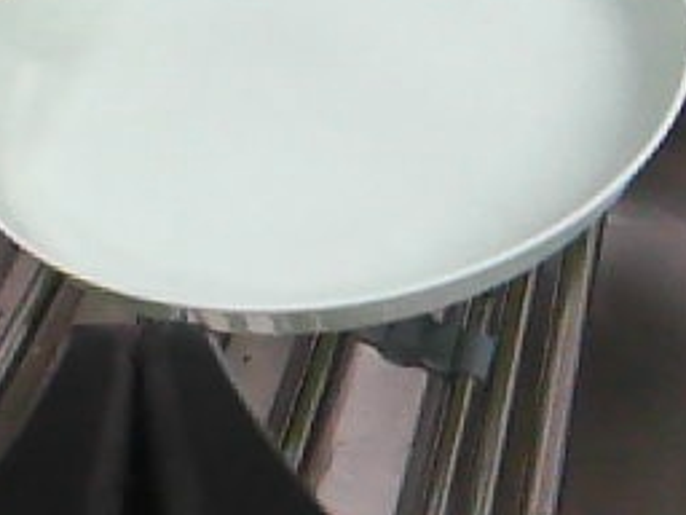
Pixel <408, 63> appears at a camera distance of 35 centimetres.
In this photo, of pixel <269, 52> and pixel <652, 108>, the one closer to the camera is pixel <652, 108>.
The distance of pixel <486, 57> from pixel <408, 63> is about 2 centimetres.
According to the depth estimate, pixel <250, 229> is 32 centimetres from the camera.
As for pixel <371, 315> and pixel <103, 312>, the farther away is pixel <103, 312>.
